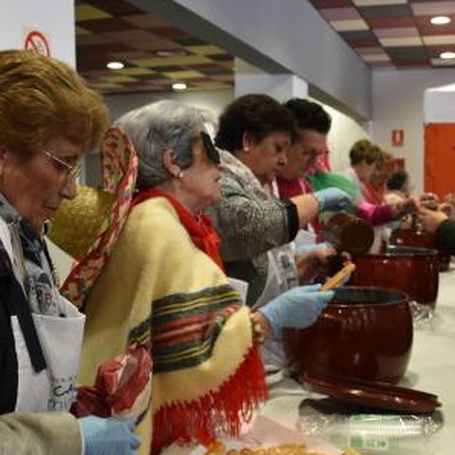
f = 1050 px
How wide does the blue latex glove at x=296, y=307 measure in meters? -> around 0.09 m
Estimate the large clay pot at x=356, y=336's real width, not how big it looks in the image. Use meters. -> around 0.29 m
